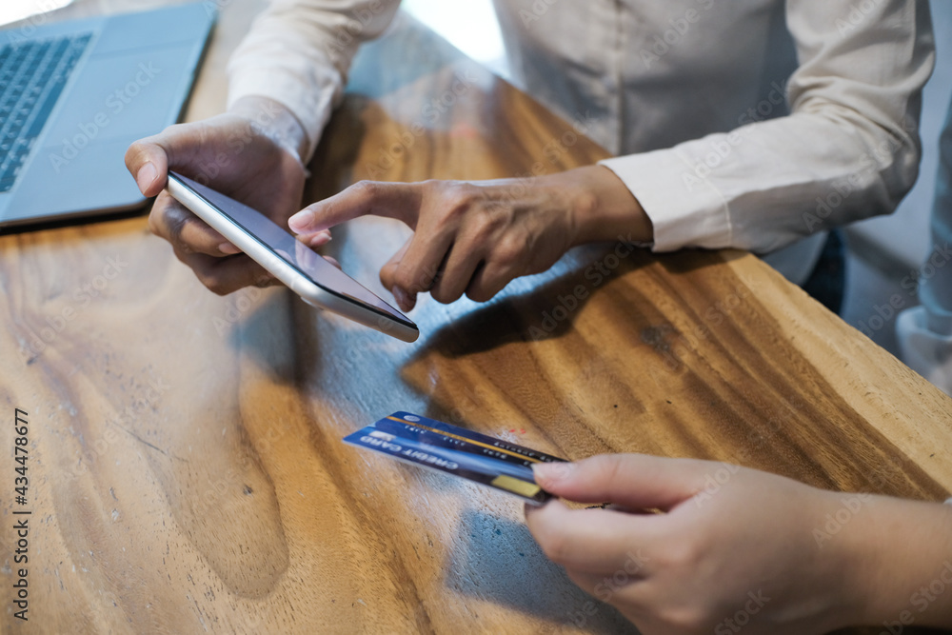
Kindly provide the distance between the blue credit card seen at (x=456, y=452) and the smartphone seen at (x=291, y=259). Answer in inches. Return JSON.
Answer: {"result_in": 4.8}
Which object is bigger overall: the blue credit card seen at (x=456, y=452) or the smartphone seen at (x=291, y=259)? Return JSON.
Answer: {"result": "smartphone"}
